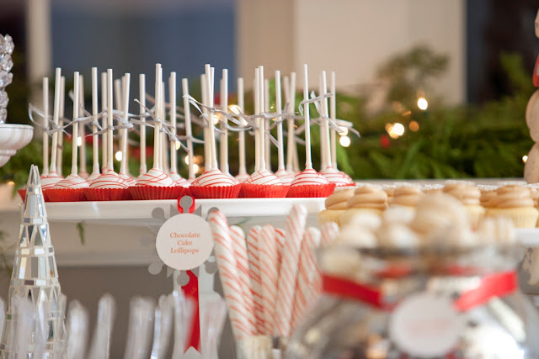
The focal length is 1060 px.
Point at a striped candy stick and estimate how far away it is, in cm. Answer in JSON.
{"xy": [290, 268], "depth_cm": 81.0}
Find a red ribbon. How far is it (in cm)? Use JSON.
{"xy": [461, 303], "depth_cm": 65.3}
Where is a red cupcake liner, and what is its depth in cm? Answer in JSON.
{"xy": [157, 192], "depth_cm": 99.6}
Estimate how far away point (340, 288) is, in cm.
67.0
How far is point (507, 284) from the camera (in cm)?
67.4
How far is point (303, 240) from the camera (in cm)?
80.9
